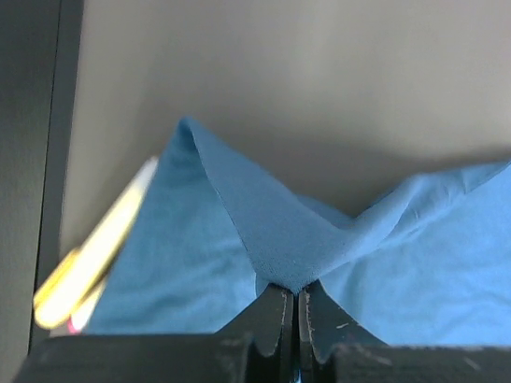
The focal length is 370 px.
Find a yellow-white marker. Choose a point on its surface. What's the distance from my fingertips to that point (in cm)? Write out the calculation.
Where the fingertips would meet: at (296, 271), depth ≈ 14.9 cm
Yellow-white marker: at (95, 254), depth ≈ 20.9 cm
Forward = object depth − fingertip depth = 20.9 − 14.9 = 6.0 cm
Right of the fingertips ≈ -11.5 cm
Down from the fingertips ≈ -0.2 cm
Distance = √(forward² + right² + down²) = √(6.0² + (-11.5)² + (-0.2)²) = 13.0 cm
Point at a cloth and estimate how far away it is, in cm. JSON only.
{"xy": [469, 256], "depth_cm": 29.2}
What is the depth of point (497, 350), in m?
0.03
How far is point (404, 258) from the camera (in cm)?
28.1
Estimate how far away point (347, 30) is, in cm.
22.7
